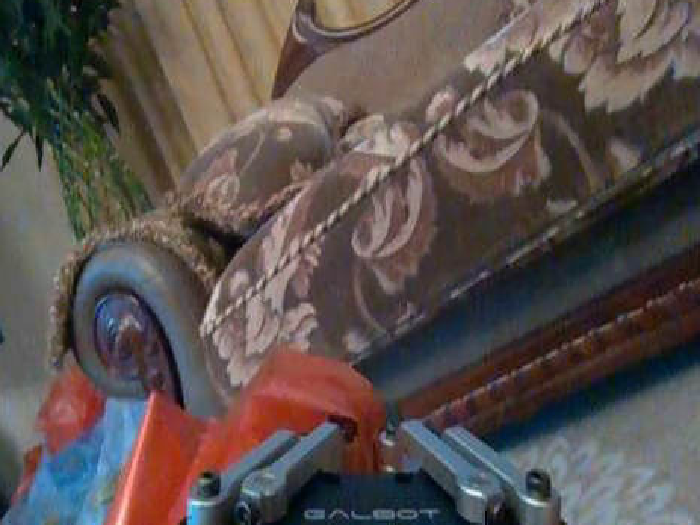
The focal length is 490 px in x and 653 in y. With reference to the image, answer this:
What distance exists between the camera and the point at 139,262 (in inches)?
35.91

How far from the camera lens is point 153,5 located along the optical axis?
239.3cm

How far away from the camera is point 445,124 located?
665 mm

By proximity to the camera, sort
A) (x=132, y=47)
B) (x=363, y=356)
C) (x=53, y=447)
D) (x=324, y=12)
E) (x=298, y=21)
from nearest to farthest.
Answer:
(x=363, y=356)
(x=53, y=447)
(x=298, y=21)
(x=324, y=12)
(x=132, y=47)

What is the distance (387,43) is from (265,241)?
955 mm

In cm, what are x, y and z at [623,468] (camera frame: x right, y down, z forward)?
(38.0, 21.4, 69.5)

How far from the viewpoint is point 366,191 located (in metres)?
0.71

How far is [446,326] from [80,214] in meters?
1.68

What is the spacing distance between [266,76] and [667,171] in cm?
202.9

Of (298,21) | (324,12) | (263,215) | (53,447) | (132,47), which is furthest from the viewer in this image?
(132,47)

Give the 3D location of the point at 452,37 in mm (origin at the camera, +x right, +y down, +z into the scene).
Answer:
(304, -499, 1455)

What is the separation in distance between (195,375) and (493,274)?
1.866ft

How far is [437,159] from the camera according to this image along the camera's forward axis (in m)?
0.67

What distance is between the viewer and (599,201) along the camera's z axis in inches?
23.89

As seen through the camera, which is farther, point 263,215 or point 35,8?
point 35,8

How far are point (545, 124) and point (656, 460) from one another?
1.225 feet

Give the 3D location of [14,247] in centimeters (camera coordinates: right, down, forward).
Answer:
(-155.3, -5.3, 219.9)

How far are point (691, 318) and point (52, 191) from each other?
2598 mm

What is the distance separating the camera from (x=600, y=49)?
23.27 inches

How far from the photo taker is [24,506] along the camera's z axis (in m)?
1.29

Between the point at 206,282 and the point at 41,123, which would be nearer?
the point at 206,282

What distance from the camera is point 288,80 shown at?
1.73 m

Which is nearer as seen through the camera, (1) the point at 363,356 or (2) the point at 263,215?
(1) the point at 363,356
